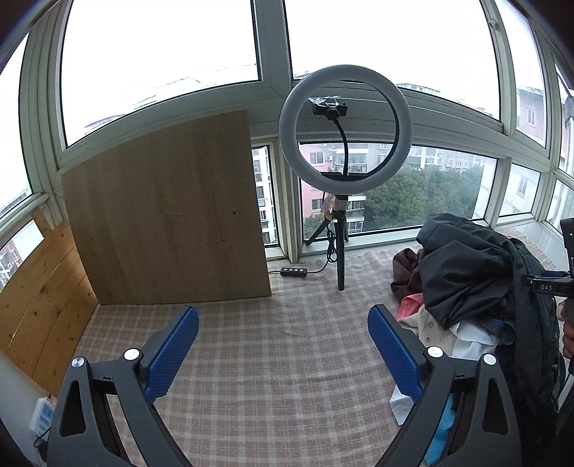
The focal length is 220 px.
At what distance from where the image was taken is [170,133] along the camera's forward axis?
350 millimetres

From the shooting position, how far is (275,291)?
1.640 ft

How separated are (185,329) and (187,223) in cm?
36.4

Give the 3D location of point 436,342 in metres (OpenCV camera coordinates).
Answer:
(0.264, 0.171, 0.281)

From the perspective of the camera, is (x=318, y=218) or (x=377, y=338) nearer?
(x=377, y=338)

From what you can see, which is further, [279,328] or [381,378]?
[279,328]

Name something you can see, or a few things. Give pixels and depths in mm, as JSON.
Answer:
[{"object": "checked cloth", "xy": [273, 341], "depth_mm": 389}]

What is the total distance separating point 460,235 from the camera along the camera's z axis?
1.128ft

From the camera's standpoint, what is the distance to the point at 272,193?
52.5 cm

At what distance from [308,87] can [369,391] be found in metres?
0.486

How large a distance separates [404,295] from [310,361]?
24.5 cm

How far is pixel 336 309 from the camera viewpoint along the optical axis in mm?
440

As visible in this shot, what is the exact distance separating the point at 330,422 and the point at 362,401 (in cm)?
6.3

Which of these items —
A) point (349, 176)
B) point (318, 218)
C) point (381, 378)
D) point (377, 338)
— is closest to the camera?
point (377, 338)

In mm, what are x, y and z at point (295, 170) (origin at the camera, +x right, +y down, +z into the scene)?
(22, -124, 369)

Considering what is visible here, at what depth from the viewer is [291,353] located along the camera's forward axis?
0.365 m

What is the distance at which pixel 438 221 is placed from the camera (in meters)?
0.443

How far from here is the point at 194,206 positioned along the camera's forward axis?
15.98 inches
